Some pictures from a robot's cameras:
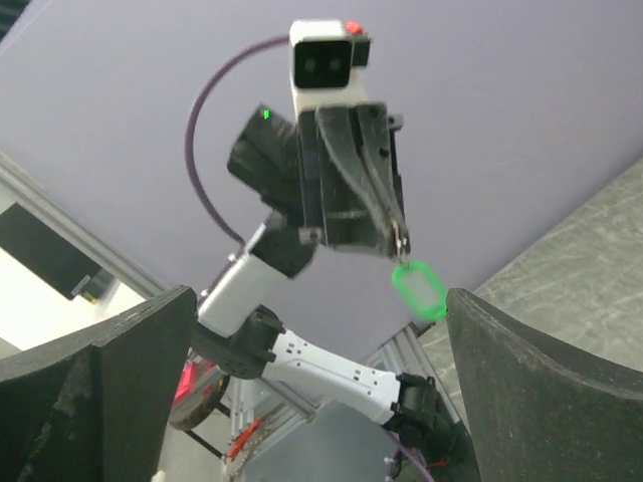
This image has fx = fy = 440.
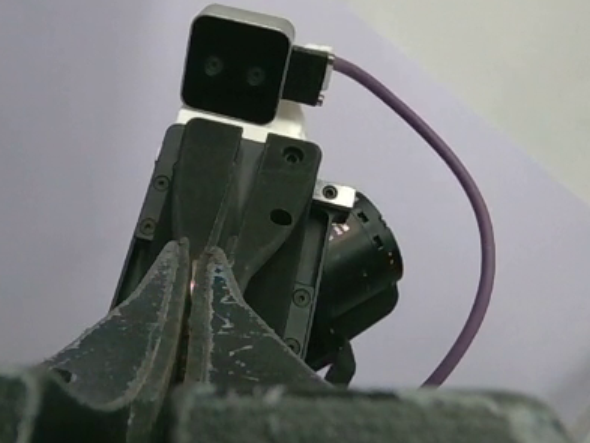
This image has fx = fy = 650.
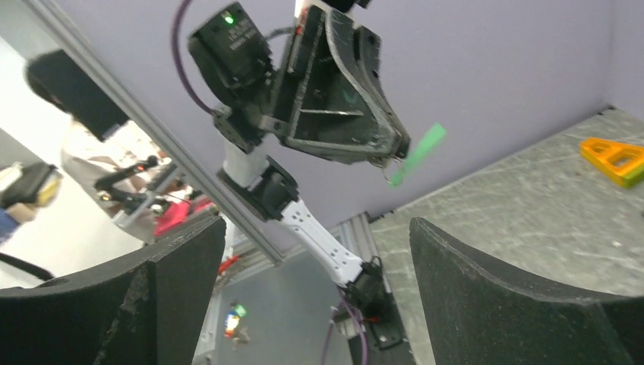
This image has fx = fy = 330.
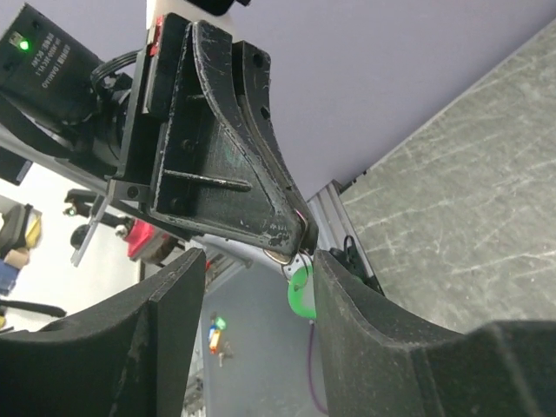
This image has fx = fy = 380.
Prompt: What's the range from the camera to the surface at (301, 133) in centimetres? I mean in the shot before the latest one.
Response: The surface at (301, 133) is at a depth of 22.5 cm.

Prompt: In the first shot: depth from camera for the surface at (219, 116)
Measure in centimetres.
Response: The distance from the camera to the surface at (219, 116) is 74.2 cm.

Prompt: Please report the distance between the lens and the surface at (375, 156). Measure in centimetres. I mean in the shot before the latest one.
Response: From the lens, the surface at (375, 156) is about 18.9 cm away.

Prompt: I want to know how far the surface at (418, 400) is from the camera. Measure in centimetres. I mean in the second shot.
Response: From where the picture was taken, the surface at (418, 400) is about 3.5 cm away.

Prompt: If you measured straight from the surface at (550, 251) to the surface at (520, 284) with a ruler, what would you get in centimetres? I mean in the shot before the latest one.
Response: The distance separating the surface at (550, 251) and the surface at (520, 284) is roughly 72.6 cm.

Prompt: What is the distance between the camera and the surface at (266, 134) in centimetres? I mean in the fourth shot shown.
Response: Looking through the camera, the surface at (266, 134) is about 18.3 cm away.

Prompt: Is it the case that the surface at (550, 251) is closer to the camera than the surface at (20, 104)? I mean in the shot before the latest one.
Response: Yes.

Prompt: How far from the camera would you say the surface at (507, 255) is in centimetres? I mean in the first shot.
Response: The depth of the surface at (507, 255) is 91.9 cm.

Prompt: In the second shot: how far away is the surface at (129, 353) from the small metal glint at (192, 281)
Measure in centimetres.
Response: The vector from the small metal glint at (192, 281) to the surface at (129, 353) has a length of 3.6 cm.

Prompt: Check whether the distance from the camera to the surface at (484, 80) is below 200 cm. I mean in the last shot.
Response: Yes.

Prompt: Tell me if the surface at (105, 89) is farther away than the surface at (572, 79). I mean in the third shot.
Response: No.

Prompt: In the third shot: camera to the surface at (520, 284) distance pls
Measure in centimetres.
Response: From the lens, the surface at (520, 284) is about 7.2 cm away.

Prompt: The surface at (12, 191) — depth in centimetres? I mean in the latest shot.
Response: The z-distance from the camera to the surface at (12, 191) is 285.8 cm.

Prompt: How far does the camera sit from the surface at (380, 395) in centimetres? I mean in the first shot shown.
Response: The distance between the lens and the surface at (380, 395) is 62.2 cm.

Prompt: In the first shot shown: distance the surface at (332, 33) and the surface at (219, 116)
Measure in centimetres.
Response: The segment joining the surface at (332, 33) and the surface at (219, 116) has a length of 48.5 cm.

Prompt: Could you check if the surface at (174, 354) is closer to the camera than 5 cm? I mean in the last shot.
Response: No.

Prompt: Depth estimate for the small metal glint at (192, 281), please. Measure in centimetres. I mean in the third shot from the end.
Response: The camera sees the small metal glint at (192, 281) at a depth of 11.9 cm.

